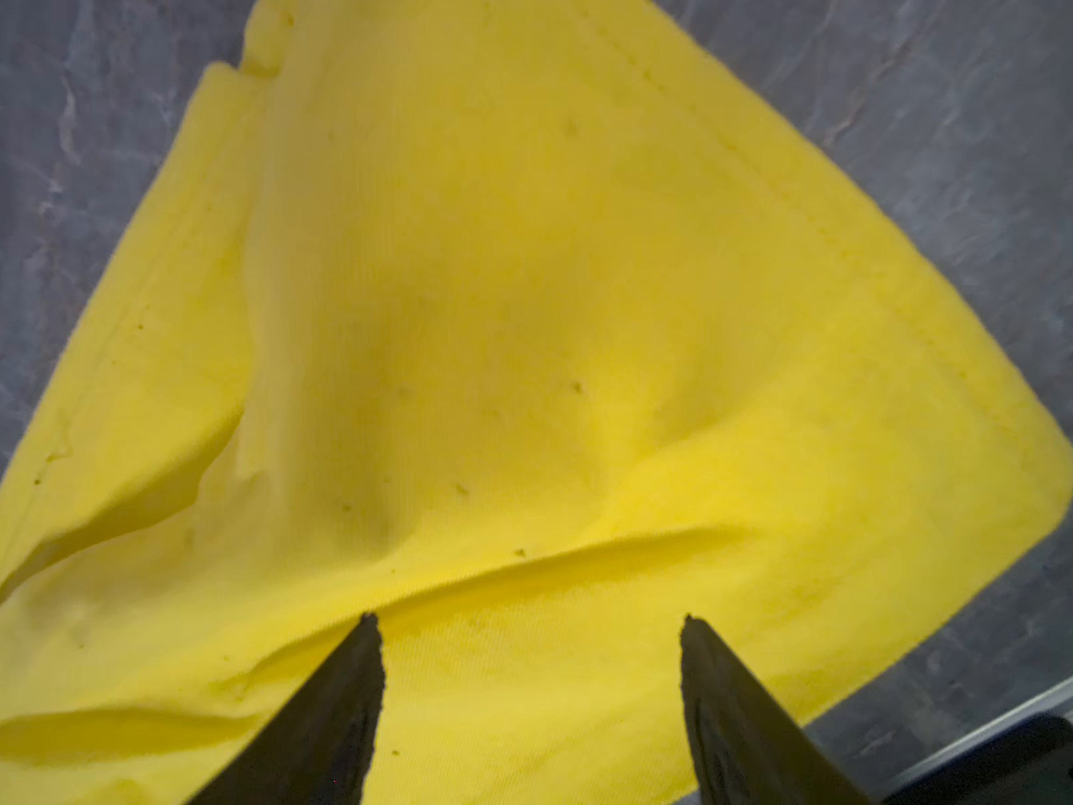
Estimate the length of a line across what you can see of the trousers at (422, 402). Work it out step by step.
Real size ≈ 27.6 cm
Opposite edges: (43, 402), (1039, 402)
Apparent size = 1039 - 43 = 996 px
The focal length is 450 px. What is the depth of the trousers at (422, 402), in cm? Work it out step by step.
Depth = focal length · real size / apparent size = 450 · 27.6 / 996 = 12.5 cm
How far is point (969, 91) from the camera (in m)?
0.102
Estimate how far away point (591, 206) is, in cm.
10.8
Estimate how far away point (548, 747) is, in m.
0.165
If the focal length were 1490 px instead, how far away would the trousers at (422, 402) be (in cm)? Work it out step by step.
Depth = focal length · real size / apparent size = 1490 · 27.6 / 996 = 41.3 cm
